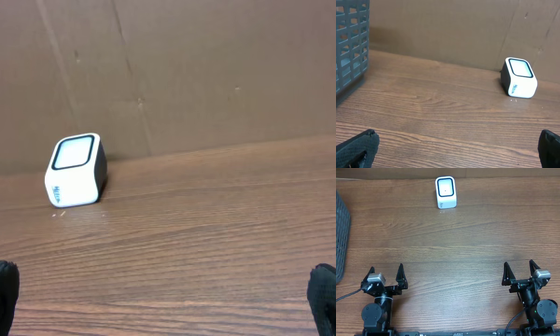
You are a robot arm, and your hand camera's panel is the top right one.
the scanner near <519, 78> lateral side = right
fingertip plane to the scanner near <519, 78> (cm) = 35.2
